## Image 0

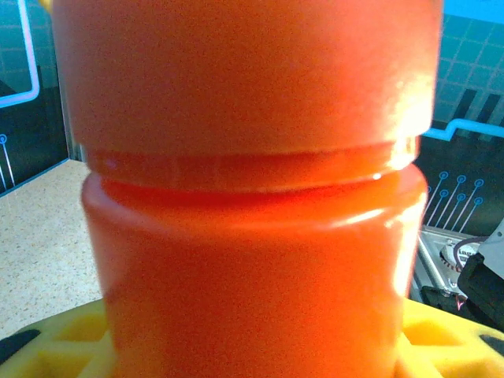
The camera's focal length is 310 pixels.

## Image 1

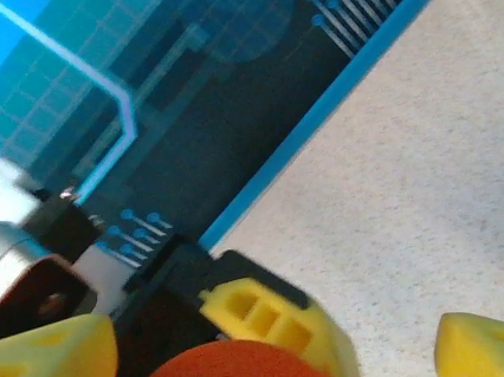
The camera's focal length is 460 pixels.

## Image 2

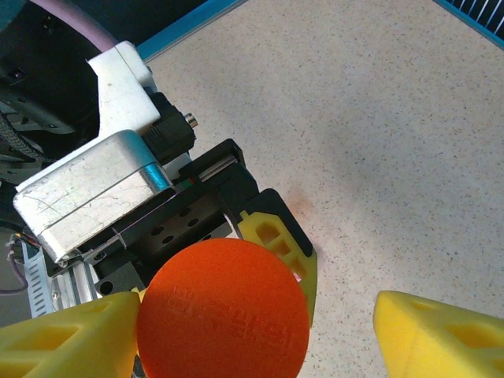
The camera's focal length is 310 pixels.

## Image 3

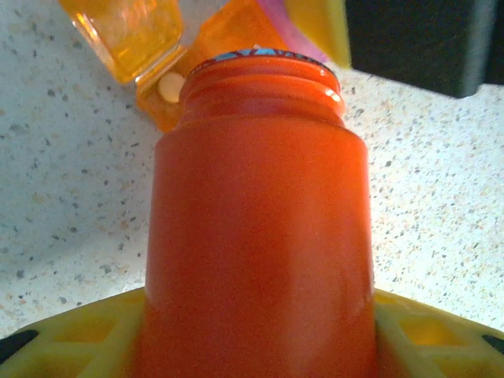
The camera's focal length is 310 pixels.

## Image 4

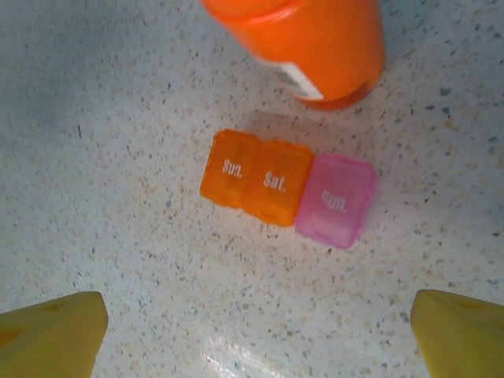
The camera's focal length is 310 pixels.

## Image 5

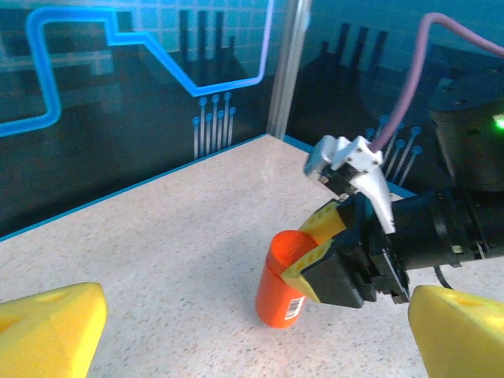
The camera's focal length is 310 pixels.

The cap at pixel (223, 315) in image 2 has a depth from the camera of 0.09 metres.
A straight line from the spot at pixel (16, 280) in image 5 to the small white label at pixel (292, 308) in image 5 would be 0.35 metres long.
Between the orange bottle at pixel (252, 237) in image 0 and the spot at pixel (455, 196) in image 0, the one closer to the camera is the orange bottle at pixel (252, 237) in image 0.
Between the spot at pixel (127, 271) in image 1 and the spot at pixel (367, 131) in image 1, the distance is 0.50 metres.
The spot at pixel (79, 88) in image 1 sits 0.68 metres from the camera.
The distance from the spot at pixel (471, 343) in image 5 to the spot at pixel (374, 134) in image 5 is 0.71 metres.
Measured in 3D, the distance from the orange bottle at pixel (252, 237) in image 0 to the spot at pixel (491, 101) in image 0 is 0.70 metres.
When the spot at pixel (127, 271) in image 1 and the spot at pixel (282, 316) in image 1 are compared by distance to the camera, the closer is the spot at pixel (282, 316) in image 1.
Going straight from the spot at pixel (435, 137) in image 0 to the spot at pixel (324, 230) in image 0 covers 0.67 metres.
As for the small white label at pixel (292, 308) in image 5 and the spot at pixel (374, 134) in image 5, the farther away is the spot at pixel (374, 134) in image 5.
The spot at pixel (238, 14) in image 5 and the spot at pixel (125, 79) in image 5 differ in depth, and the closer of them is the spot at pixel (125, 79) in image 5.
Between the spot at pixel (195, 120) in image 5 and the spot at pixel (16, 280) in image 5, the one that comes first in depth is the spot at pixel (16, 280) in image 5.
